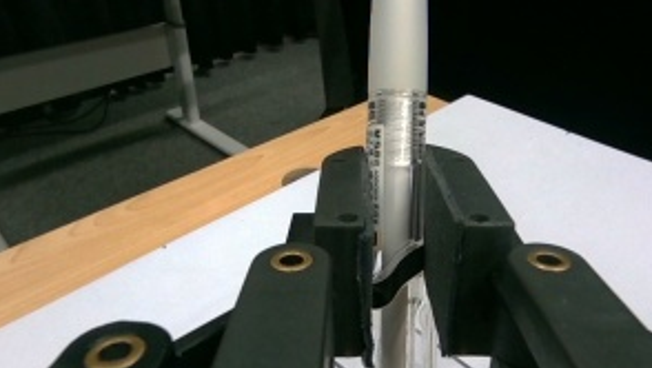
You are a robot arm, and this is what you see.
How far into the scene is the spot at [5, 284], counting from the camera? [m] 0.344 m
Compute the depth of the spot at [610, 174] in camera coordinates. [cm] 43.1 cm
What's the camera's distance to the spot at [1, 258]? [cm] 36.6 cm
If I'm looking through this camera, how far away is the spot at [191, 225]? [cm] 39.6 cm
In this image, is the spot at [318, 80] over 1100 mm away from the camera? yes
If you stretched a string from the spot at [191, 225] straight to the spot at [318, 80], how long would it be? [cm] 201.4 cm
